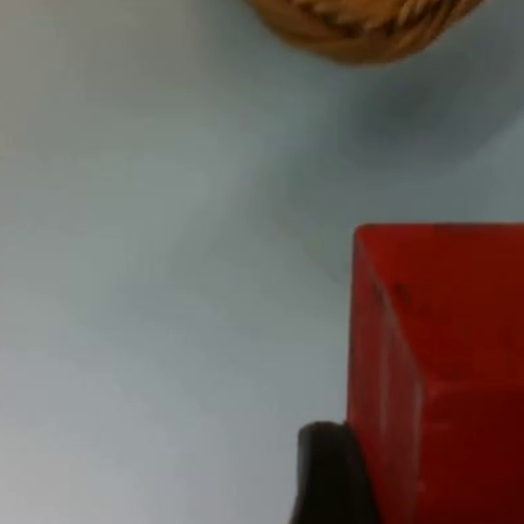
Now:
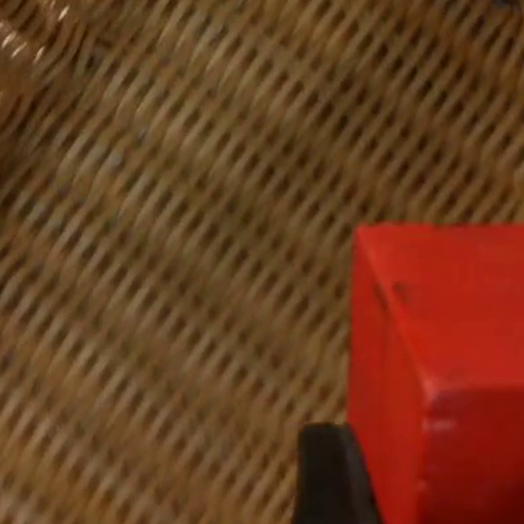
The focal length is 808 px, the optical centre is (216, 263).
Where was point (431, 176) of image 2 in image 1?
out of view
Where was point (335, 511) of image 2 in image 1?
on the gripper
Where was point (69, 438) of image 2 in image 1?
out of view
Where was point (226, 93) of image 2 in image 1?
out of view
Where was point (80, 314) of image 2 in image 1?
out of view
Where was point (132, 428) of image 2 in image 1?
out of view
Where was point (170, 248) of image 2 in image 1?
out of view
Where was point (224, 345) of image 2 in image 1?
out of view
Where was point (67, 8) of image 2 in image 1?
out of view
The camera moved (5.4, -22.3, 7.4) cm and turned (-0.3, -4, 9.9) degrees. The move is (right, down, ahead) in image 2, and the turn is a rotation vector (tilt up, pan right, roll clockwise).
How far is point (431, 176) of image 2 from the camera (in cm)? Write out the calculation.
Match in image 1: out of view, so can't triangulate
Depth ~ 23.1 cm
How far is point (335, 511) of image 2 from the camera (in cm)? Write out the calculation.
Match in image 1: it moves with the camera, so can't triangulate
Depth ~ 9.0 cm
